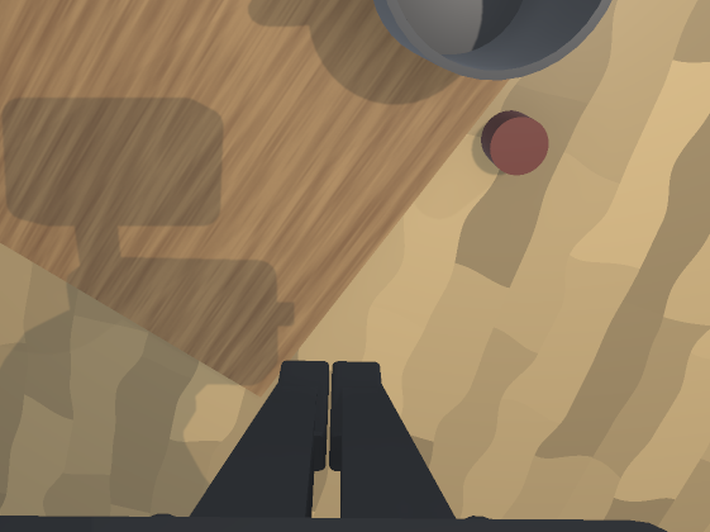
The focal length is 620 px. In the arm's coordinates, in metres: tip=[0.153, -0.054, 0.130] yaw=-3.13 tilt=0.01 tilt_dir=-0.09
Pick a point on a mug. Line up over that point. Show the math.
Mug: at (472, 1)
Going straight down, the gripper lands at: (344, 173)
Gap right in the image ≈ 0.057 m
Gap up in the image ≈ 0.081 m
Image right, in the arm's axes = (cos(yaw), sin(yaw)) = (cos(-3.13), sin(-3.13)) = (-1.000, -0.012)
Image up, in the arm's axes = (-sin(yaw), cos(yaw)) = (0.012, -1.000)
Move = gap right × image right + gap up × image up = 0.057 × (-1.000, -0.012) + 0.081 × (0.012, -1.000) = (-0.056, -0.082) m
Target = tip + move = (0.153, -0.054) + (-0.056, -0.082) = (0.097, -0.136) m
Distance to move = √((-0.056)² + (-0.082)²) = 0.099 m
Already lined up (within 0.02 m)? 0.099 ≥ 0.02, so no
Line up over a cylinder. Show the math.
Cylinder: at (514, 142)
Going straight down, the gripper lands at: (344, 173)
Gap right in the image ≈ 0.079 m
Gap up in the image ≈ 0.022 m
Image right, in the arm's axes = (cos(yaw), sin(yaw)) = (cos(-3.13), sin(-3.13)) = (-1.000, -0.012)
Image up, in the arm's axes = (-sin(yaw), cos(yaw)) = (0.012, -1.000)
Move = gap right × image right + gap up × image up = 0.079 × (-1.000, -0.012) + 0.022 × (0.012, -1.000) = (-0.079, -0.023) m
Target = tip + move = (0.153, -0.054) + (-0.079, -0.023) = (0.074, -0.077) m
Distance to move = √((-0.079)² + (-0.023)²) = 0.082 m
Already lined up (within 0.02 m)? 0.082 ≥ 0.02, so no
